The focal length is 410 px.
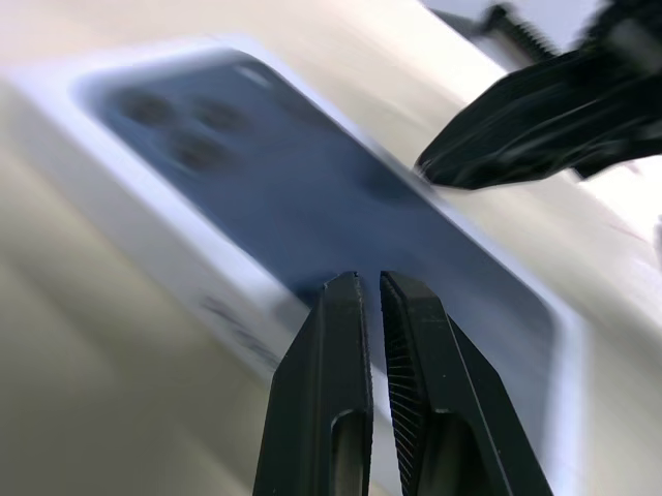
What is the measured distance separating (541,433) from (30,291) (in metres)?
0.142

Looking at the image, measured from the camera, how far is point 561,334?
0.491ft

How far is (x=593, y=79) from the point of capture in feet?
0.396

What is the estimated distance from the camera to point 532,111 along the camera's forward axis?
0.120 meters

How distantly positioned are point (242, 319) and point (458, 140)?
0.085 metres

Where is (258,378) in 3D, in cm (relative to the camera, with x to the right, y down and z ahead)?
(-1.9, 3.4, 10.6)

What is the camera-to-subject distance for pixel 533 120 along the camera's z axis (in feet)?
0.390

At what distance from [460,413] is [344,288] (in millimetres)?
34

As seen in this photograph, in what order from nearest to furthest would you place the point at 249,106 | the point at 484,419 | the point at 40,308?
the point at 484,419
the point at 40,308
the point at 249,106

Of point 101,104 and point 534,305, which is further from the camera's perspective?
point 534,305

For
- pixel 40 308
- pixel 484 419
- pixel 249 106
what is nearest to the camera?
pixel 484 419

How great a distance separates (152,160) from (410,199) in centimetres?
8.6

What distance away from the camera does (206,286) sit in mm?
100

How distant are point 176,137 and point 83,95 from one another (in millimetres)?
27

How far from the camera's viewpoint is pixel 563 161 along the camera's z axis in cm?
12.4

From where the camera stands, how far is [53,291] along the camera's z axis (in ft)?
0.326

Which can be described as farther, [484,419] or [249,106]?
[249,106]

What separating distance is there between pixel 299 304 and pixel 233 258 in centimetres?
1.9

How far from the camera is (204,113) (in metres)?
0.119

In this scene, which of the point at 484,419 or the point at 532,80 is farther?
the point at 532,80

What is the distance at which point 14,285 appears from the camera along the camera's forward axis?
0.318 ft

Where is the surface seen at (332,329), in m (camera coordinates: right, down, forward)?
(0.000, 0.014, 0.071)

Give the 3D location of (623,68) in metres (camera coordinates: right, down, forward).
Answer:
(0.087, -0.054, 0.120)
